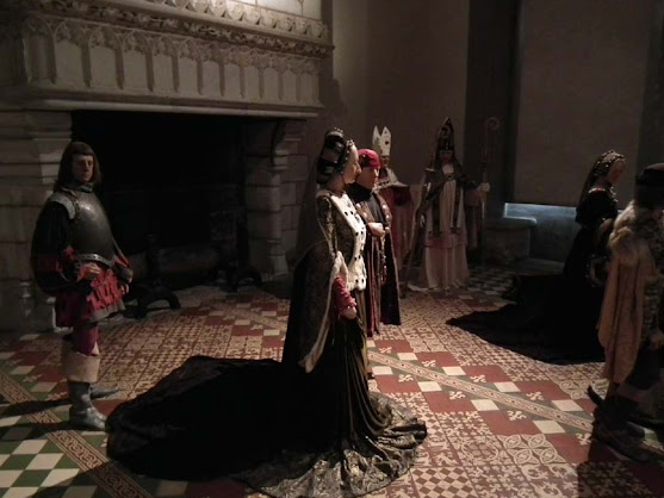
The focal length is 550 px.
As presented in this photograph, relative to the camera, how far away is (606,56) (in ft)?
22.9

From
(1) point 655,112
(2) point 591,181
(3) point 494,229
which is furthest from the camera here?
(3) point 494,229

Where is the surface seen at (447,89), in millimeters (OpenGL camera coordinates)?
(1608, 2218, -7744)

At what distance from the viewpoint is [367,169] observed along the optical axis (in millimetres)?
3665

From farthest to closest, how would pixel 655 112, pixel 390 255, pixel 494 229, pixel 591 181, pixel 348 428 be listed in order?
1. pixel 494 229
2. pixel 655 112
3. pixel 591 181
4. pixel 390 255
5. pixel 348 428

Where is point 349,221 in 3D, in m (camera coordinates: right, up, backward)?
(0.10, 0.15, -3.00)

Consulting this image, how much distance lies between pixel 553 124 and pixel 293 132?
3545mm

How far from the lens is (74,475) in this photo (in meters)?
2.97

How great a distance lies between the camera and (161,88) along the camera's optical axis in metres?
5.25

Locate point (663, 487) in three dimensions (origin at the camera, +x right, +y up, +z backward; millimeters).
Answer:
(1686, -1217, -2902)

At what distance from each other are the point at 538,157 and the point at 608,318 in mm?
5101

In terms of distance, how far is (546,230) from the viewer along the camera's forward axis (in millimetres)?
8019

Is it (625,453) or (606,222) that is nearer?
(625,453)

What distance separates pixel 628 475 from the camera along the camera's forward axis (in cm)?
300

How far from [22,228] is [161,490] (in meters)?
3.10

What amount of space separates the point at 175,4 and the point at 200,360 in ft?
10.9

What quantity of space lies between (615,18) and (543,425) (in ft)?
18.3

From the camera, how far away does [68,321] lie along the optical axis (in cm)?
341

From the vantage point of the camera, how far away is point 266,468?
298cm

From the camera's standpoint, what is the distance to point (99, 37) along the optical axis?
4.73m

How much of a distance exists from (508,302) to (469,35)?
368 cm

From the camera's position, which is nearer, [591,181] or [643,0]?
[591,181]

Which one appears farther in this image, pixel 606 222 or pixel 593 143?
pixel 593 143
